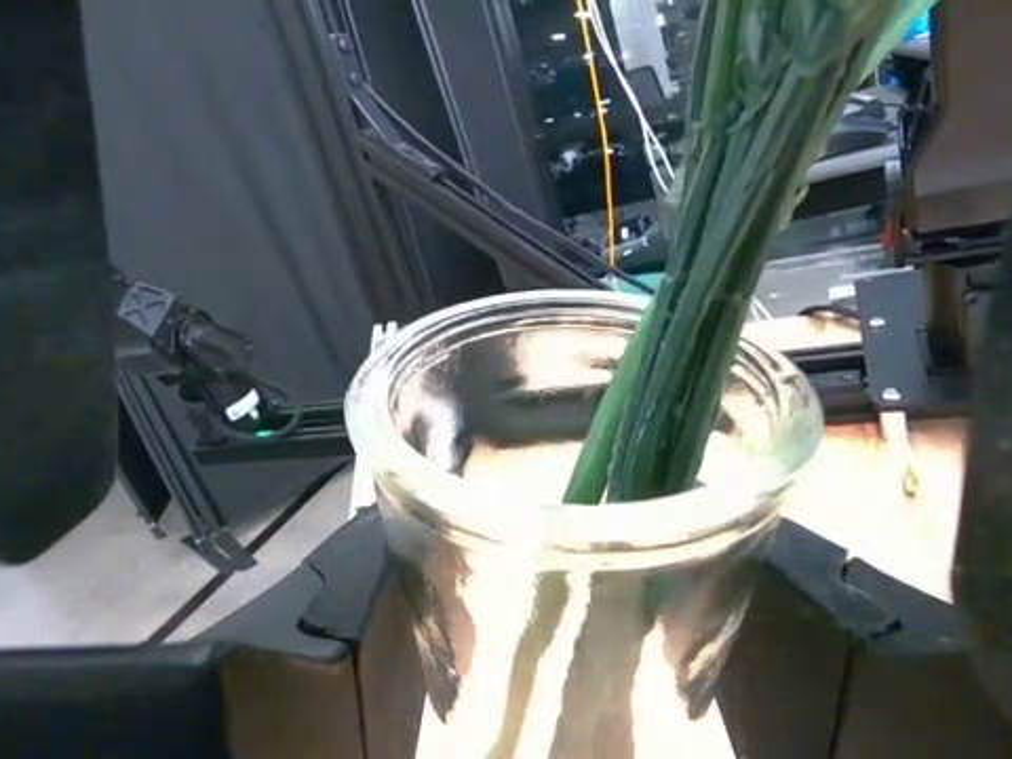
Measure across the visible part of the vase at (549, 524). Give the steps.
True span: about 4.0 cm
Endpoints: (384, 524), (774, 524)
Span in pixels = 774 - 384 = 390 px
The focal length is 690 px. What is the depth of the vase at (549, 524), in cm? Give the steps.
Distance = focal length * true span / span in pixels = 690 * 4.0 / 390 = 7.1 cm
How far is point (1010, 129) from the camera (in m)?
0.299
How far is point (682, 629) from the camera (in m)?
0.071
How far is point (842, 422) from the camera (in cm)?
38.3
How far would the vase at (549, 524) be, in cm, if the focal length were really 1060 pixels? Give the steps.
Distance = focal length * true span / span in pixels = 1060 * 4.0 / 390 = 10.9 cm
